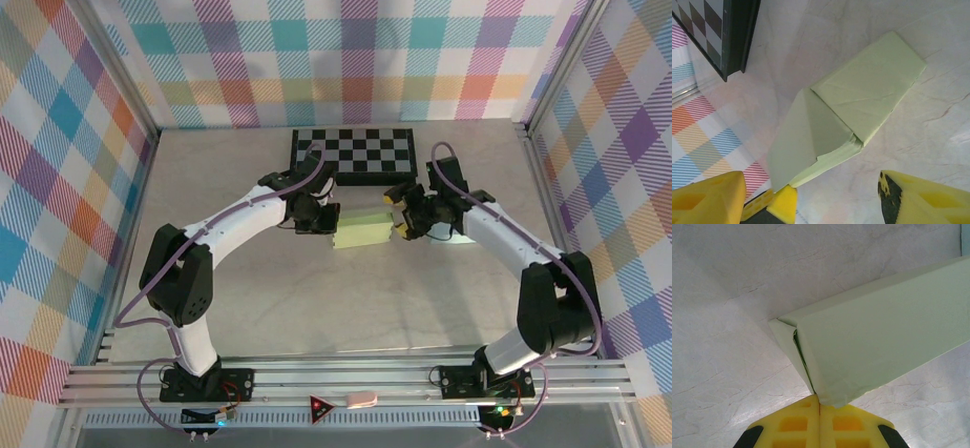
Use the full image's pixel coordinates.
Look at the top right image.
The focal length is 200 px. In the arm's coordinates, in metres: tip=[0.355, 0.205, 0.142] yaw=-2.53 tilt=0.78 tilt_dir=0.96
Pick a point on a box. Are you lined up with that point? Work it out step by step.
Box: at (850, 111)
Where the gripper would land if lowered vertically: (832, 159)
Error right in the picture ≈ -0.004 m
Error up in the picture ≈ 0.016 m
Picture right, in the arm's axes = (cos(yaw), sin(yaw)) = (cos(-2.53), sin(-2.53)) = (-0.819, -0.574)
Picture up, in the arm's axes = (-sin(yaw), cos(yaw)) = (0.574, -0.819)
Move = error right × picture right + error up × picture up = -0.004 × (-0.819, -0.574) + 0.016 × (0.574, -0.819) = (0.012, -0.011) m
New position = tip + move = (0.355, 0.205) + (0.012, -0.011) = (0.367, 0.194) m
Distance to move = √(0.012² + (-0.011)²) = 0.016 m
Lined up (within 0.02 m)? 0.016 < 0.02, so yes
